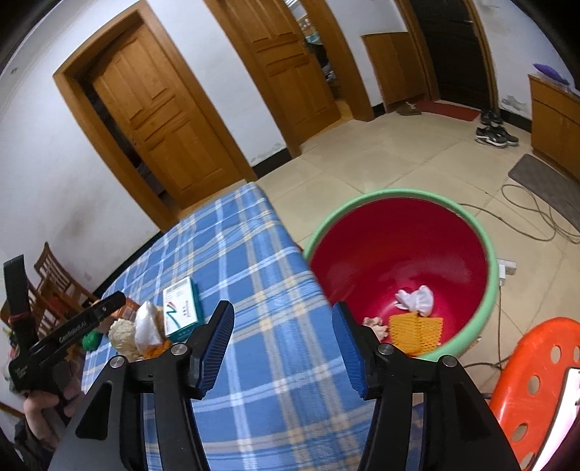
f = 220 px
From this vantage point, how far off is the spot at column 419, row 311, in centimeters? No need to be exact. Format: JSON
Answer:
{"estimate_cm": 36}
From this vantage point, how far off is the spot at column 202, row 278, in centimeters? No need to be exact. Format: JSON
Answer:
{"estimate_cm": 32}
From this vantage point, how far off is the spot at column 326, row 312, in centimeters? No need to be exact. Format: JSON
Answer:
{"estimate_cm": 20}
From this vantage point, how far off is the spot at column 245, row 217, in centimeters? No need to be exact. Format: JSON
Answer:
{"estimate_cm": 37}
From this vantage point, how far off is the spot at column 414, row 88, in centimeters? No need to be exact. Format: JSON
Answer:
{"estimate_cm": 171}
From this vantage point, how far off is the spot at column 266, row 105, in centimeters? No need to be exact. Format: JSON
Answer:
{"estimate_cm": 154}
